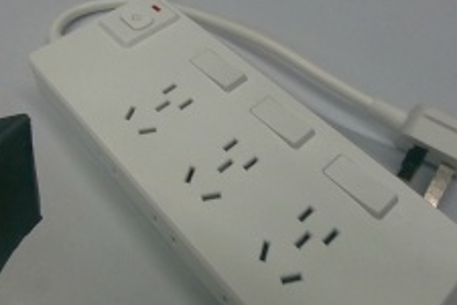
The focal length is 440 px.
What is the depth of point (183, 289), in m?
0.182
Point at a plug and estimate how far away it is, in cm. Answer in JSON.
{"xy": [433, 139], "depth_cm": 19.1}
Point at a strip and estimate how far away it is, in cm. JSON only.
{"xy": [224, 153], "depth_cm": 19.5}
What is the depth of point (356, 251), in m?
0.166
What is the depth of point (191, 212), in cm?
17.7
